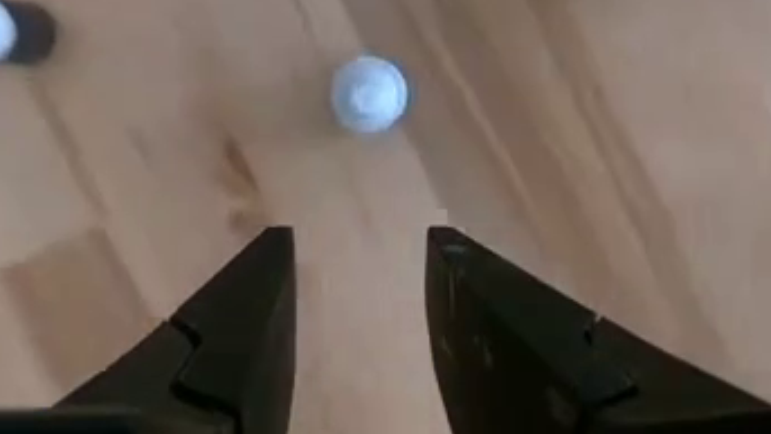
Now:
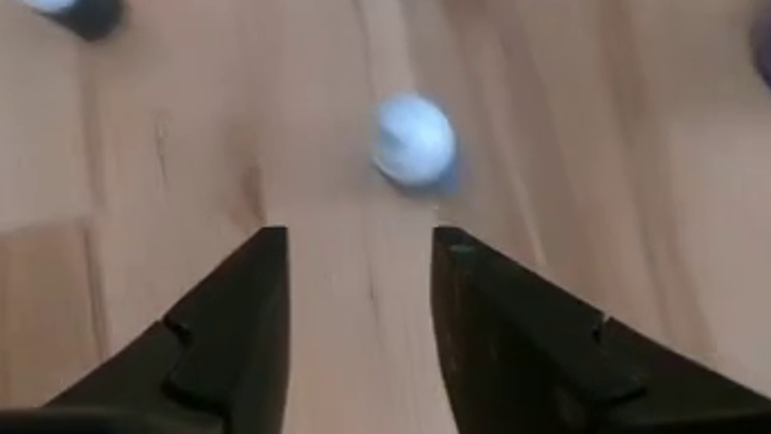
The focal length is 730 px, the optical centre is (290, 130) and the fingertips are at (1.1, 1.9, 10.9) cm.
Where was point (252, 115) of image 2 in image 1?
[213, 90]
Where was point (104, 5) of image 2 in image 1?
[38, 32]
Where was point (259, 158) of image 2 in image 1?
[233, 131]
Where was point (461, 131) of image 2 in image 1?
[404, 59]
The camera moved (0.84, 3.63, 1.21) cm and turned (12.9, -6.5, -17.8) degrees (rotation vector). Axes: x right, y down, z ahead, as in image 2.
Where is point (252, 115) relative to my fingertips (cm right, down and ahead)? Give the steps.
In image 1: (213, 90)
Lens distortion: small
Corrected for the turn = (213, 90) rotated by (-12.9, 6.5, 17.8) degrees = (285, 244)
Disparity in y = 244 - 115 = 129 px
Pixels from centre = 244 - 130 = 114 px
Depth = (focal length * move down - pixels from centre * move ahead) / disparity = (730 * 3.63 - 114 * 1.21) / 129 = (2649.9 - 137.94) / 129 = 2511.96 / 129 = 19.5 cm
Right of the camera = (x - centre x) * depth / focal length = (252 - 290) * 19.5 / 730 = -1.0 cm
Down from the camera = (y - centre y) * depth / focal length = (115 - 130) * 19.5 / 730 = -0.4 cm
From the fingertips = (right, down, depth) - fingertips = (-1.0, -0.4, 19.5) - (1.1, 1.9, 10.9) = (-2.1, -2.3, 8.6) cm
Would the fingertips close on that exact spot? no
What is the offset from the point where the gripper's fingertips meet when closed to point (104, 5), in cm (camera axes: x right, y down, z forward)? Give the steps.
In image 1: (38, 32)
Lens distortion: small
Corrected for the turn = (38, 32) rotated by (-12.9, 6.5, 17.8) degrees = (145, 138)
Disparity in y = 138 - 5 = 133 px
Pixels from centre = 138 - 130 = 8 px
Depth = (focal length * move down - pixels from centre * move ahead) / disparity = (730 * 3.63 - 8 * 1.21) / 133 = (2649.9 - 9.68) / 133 = 2640.22 / 133 = 19.9 cm
Right of the camera = (x - centre x) * depth / focal length = (104 - 290) * 19.9 / 730 = -5.1 cm
Down from the camera = (y - centre y) * depth / focal length = (5 - 130) * 19.9 / 730 = -3.4 cm
From the fingertips = (right, down, depth) - fingertips = (-5.1, -3.4, 19.9) - (1.1, 1.9, 10.9) = (-6.2, -5.3, 9.0) cm
Would the fingertips close on that exact spot? no
